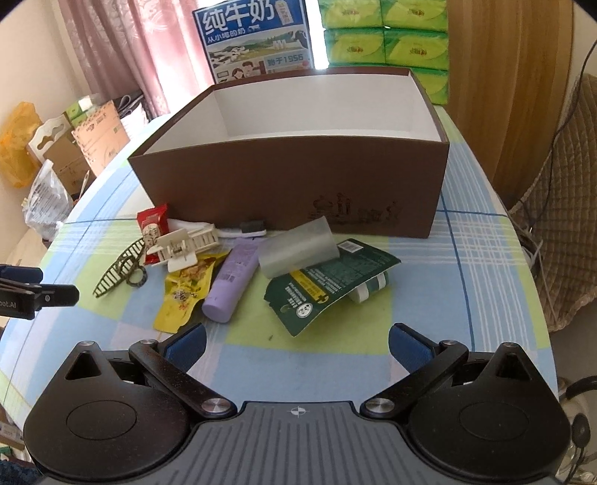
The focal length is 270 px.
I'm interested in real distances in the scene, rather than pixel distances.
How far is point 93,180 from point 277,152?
4.063ft

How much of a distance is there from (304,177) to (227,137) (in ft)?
1.05

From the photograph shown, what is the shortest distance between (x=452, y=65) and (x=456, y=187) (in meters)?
0.44

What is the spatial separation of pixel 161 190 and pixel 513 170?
949 mm

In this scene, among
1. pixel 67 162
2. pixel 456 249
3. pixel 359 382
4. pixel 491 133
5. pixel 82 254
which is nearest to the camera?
pixel 359 382

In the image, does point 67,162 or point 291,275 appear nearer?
point 291,275

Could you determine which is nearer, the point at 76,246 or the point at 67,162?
the point at 76,246

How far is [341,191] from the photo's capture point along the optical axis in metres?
0.26

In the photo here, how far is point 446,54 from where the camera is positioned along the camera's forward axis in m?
0.38

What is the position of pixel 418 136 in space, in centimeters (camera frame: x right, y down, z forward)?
(16.7, -16.8, 33.2)

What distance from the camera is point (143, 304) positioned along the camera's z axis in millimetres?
286

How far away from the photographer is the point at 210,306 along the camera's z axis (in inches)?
9.25

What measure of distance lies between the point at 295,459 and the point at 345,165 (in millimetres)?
225

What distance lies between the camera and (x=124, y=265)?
0.32 meters

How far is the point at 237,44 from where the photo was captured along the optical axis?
0.44m

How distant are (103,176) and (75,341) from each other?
0.45m

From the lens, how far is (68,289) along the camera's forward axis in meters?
0.18

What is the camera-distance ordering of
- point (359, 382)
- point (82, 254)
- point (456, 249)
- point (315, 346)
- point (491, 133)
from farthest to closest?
point (491, 133)
point (82, 254)
point (456, 249)
point (315, 346)
point (359, 382)

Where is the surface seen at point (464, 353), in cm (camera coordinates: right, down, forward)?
(5.5, 3.1, 7.6)

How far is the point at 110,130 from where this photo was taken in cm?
108.7

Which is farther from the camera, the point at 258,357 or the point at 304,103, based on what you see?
the point at 304,103

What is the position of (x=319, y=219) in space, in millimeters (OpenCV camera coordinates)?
(22, -38, 268)

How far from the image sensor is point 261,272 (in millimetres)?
288
